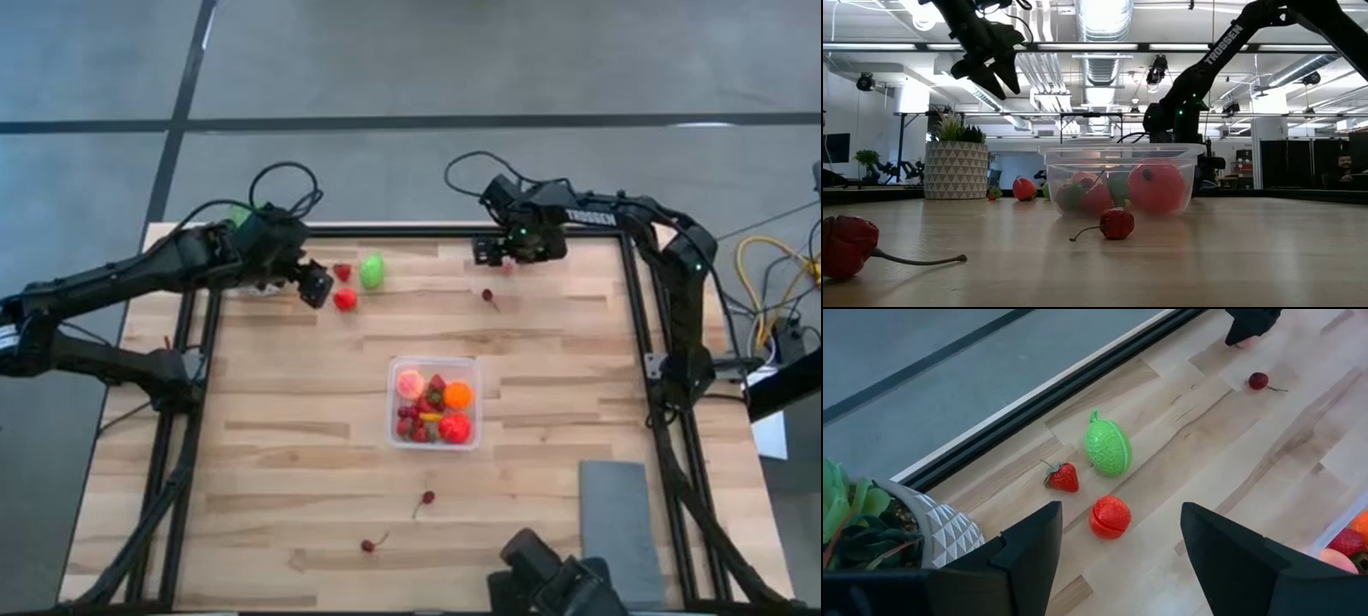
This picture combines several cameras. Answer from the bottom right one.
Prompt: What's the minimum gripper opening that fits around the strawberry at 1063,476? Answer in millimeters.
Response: 35

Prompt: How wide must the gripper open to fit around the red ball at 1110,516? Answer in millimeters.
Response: 42

